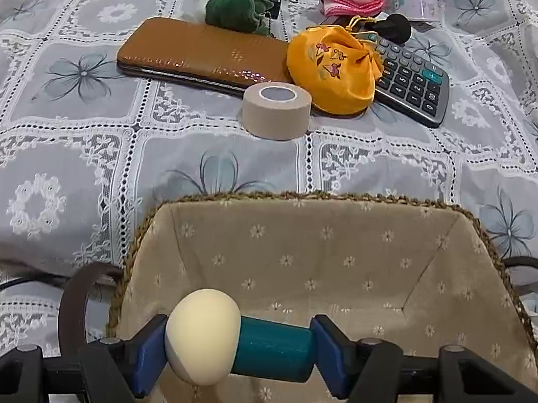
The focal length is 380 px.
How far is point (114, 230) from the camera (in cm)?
23.6
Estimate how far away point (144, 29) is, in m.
0.303
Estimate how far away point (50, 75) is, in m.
0.281
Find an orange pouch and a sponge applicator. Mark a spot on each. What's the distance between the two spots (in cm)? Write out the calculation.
Orange pouch: pixel (332, 68), depth ≈ 26.2 cm
Sponge applicator: pixel (234, 343), depth ≈ 13.1 cm
Gap across the image ≈ 17.8 cm
Depth gap = 26.2 - 13.1 = 13.1 cm
Distance = sqrt(gap across the image^2 + depth gap^2) = sqrt(17.8^2 + 13.1^2) = 22.1 cm
